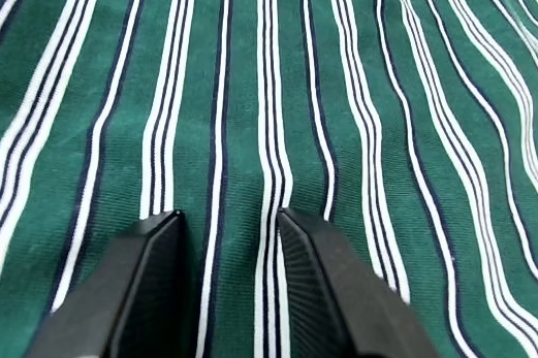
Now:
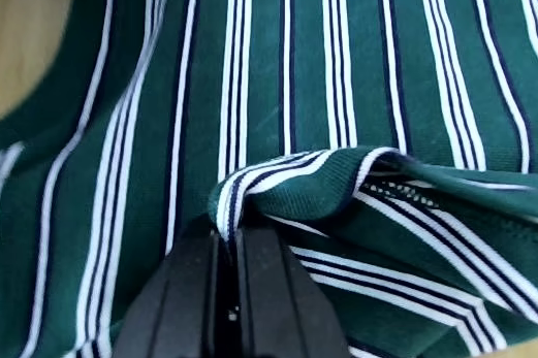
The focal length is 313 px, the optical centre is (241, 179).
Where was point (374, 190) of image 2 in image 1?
moved
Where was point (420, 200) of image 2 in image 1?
moved
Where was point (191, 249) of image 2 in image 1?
on the gripper
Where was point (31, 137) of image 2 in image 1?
out of view
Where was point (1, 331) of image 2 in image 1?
out of view
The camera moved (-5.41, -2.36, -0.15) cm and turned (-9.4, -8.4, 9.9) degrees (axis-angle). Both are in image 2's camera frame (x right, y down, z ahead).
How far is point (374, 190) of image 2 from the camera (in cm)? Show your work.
Same point in image 1: it moved, so can't triangulate
Estimated depth: about 10.5 cm
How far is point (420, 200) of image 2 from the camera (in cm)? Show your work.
Same point in image 1: it moved, so can't triangulate
Estimated depth: about 10.6 cm
